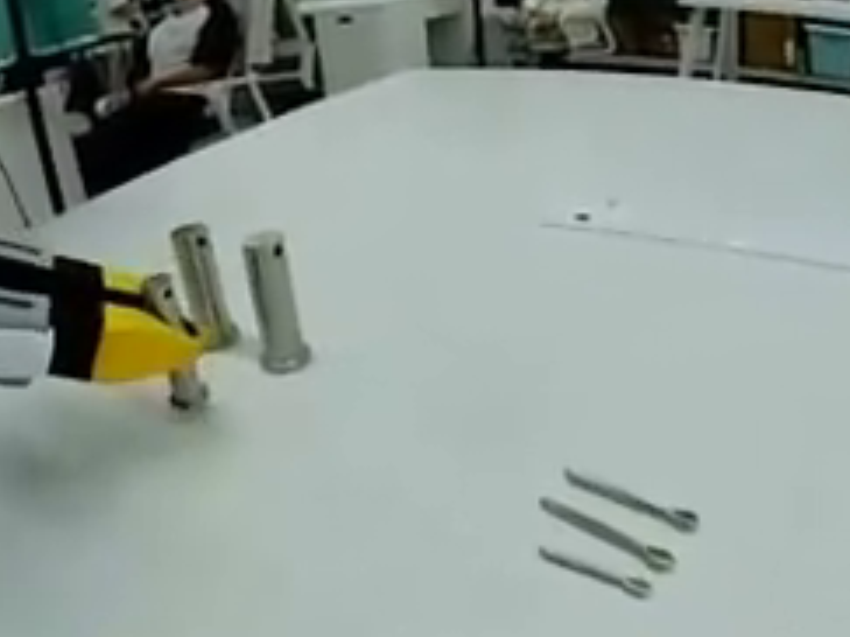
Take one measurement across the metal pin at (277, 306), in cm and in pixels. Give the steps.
Real size ≈ 6.7 cm
Endpoints: (264, 232), (289, 370)
Apparent size = √((289 - 264)² + (370 - 232)²) = 140 px
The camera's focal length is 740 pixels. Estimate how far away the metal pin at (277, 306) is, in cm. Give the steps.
Depth = focal length · real size / apparent size = 740 · 6.7 / 140 = 35.4 cm
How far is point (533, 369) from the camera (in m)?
0.33
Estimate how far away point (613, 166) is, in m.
0.58
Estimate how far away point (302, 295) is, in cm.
42.6
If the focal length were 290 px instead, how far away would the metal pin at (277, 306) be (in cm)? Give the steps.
Depth = focal length · real size / apparent size = 290 · 6.7 / 140 = 13.9 cm
